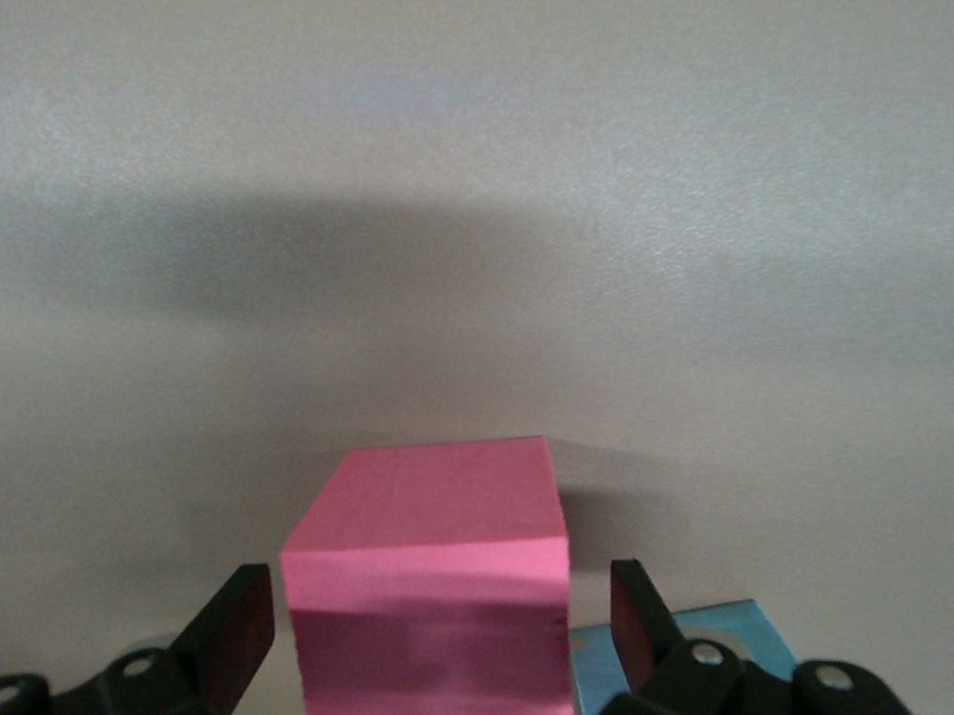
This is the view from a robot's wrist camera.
- how far is the hand from the red block at x=425, y=551 at the finger tips
- The red block at x=425, y=551 lies roughly 50 millimeters from the fingertips.
